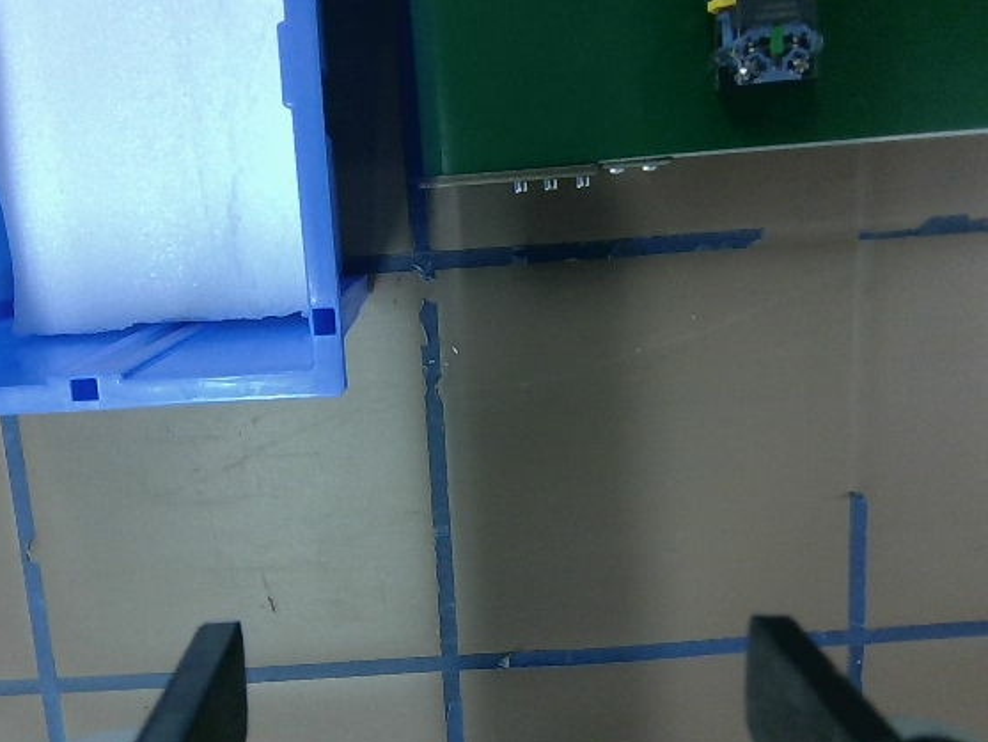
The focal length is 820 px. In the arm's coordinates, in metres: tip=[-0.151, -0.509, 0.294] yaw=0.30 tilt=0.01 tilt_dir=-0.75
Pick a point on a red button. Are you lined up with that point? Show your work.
Red button: at (761, 22)
Spot straight below the gripper: (448, 380)
Offset right in the image ≈ 0.129 m
Offset up in the image ≈ 0.164 m
Image right, in the arm's axes = (cos(yaw), sin(yaw)) = (cos(0.30), sin(0.30)) = (0.955, 0.296)
Image up, in the arm's axes = (-sin(yaw), cos(yaw)) = (-0.296, 0.955)
Move = offset right × image right + offset up × image up = 0.129 × (0.955, 0.296) + 0.164 × (-0.296, 0.955) = (0.075, 0.195) m
Target = tip + move = (-0.151, -0.509) + (0.075, 0.195) = (-0.076, -0.314) m
Distance to move = √(0.075² + 0.195²) = 0.209 m
Lined up (within 0.02 m)? 0.209 ≥ 0.02, so no
